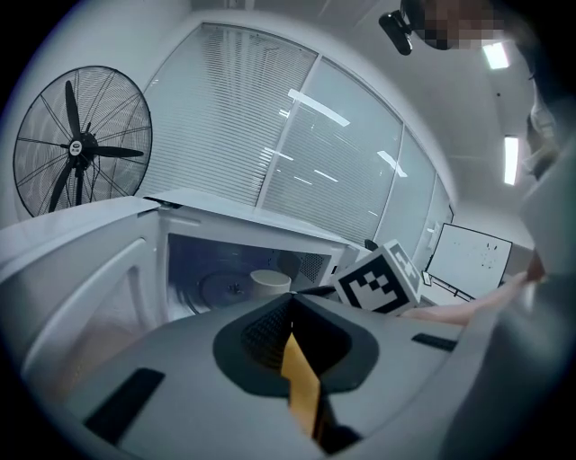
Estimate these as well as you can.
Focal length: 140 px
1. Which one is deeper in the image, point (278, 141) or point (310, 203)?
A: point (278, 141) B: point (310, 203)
B
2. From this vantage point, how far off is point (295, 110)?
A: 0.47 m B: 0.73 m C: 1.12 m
B
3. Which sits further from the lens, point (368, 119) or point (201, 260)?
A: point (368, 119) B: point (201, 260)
A
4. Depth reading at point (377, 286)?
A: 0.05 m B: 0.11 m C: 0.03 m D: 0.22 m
B
